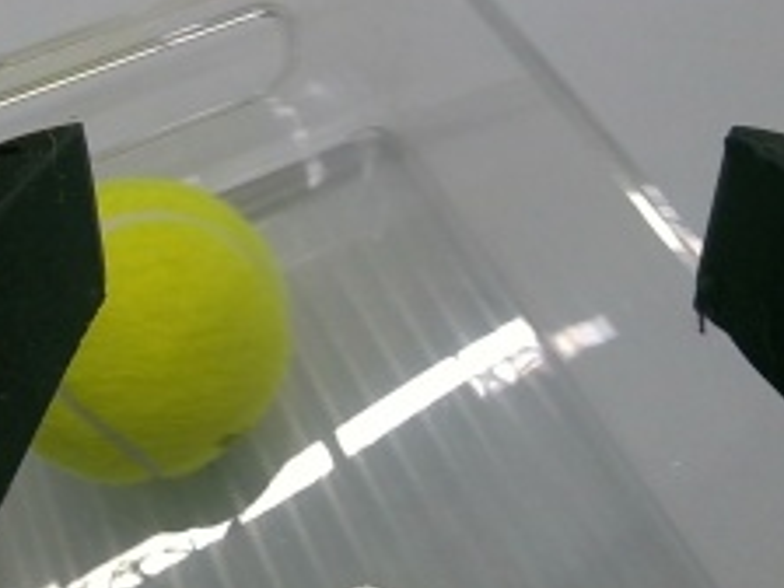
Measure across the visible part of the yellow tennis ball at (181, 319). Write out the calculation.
Real span ≈ 6.3 cm
Endpoints: (142, 480), (213, 194)
Span in pixels = sqrt((213 - 142)^2 + (480 - 194)^2) = 295 px
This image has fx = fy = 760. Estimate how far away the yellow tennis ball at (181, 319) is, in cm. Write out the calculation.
Distance = focal length * real span / span in pixels = 760 * 6.3 / 295 = 16.2 cm
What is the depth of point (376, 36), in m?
0.27
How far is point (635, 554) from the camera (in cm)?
18.1
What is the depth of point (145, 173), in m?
0.23
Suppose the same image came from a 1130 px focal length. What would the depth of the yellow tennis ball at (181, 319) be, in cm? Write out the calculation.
Distance = focal length * real span / span in pixels = 1130 * 6.3 / 295 = 24.1 cm
